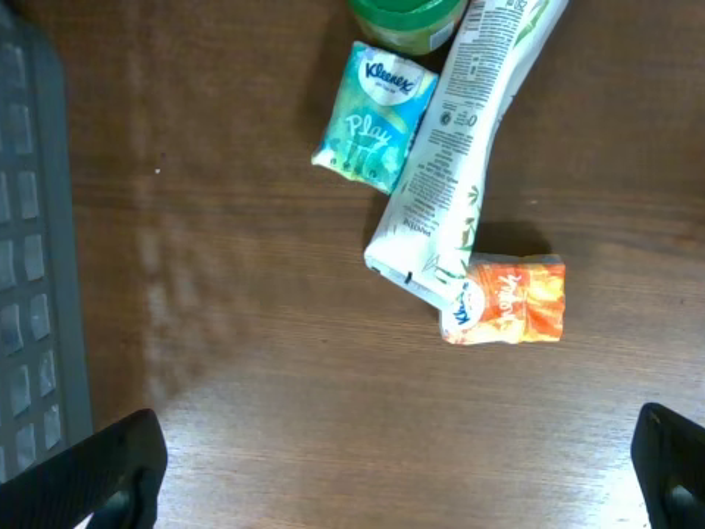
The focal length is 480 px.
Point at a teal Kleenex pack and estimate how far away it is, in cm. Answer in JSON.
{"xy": [387, 88], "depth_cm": 26.8}
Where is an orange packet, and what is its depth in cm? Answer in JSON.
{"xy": [507, 309], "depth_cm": 29.3}
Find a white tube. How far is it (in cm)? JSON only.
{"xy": [419, 249], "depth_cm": 28.0}
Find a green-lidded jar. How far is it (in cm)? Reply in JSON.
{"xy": [409, 24], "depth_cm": 22.4}
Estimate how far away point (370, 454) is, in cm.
34.5
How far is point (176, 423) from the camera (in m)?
0.352
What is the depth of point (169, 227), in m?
0.324
